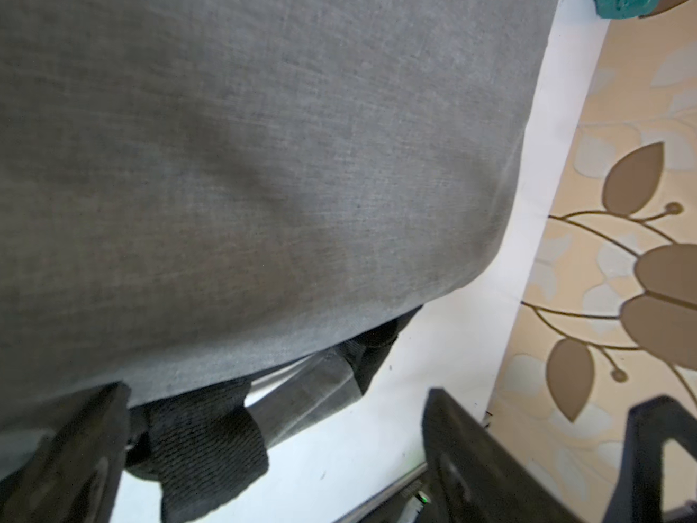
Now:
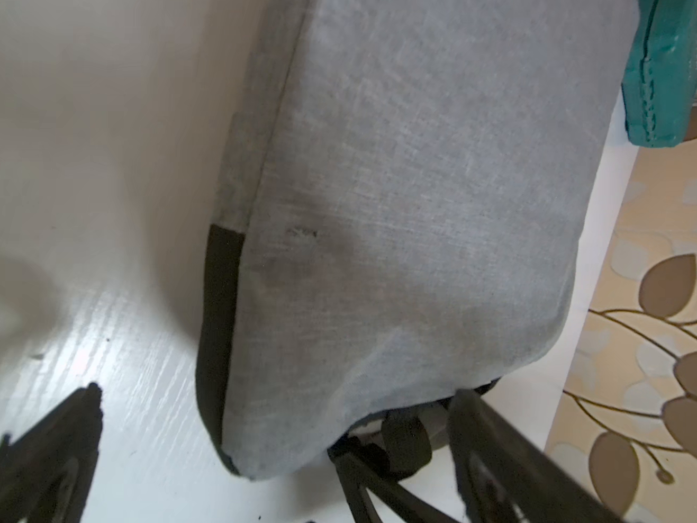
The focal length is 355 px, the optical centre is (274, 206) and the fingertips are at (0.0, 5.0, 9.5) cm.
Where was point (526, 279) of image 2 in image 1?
[428, 181]
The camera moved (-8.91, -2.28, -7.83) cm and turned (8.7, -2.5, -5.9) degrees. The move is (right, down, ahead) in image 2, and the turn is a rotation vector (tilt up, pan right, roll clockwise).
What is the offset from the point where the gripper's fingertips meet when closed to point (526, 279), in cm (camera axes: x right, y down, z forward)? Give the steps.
Same point in image 1: (428, 181)
Lens distortion: small
Without the rotation = (428, 181) rotated by (-8.7, 2.5, 5.9) degrees = (446, 252)
Shift in x = 446 − 526 = -80 px
Pixels from centre = 446 − 274 = 172 px
Depth = (focal length × move right − pixels from centre × move ahead) ÷ shift = (355 × (-8.91) − 172 × (-7.83)) ÷ (-80) = (-3163.05 − (-1346.76)) ÷ (-80) = -1816.29 ÷ (-80) = 22.7 cm
Right of the camera ≈ 16.2 cm
Down from the camera ≈ 4.3 cm
From the fingertips = (right, down, depth) − fingertips = (16.2, 4.3, 22.7) − (0.0, 5.0, 9.5) = (16.2, -0.7, 13.2) cm
Between the fingers? no
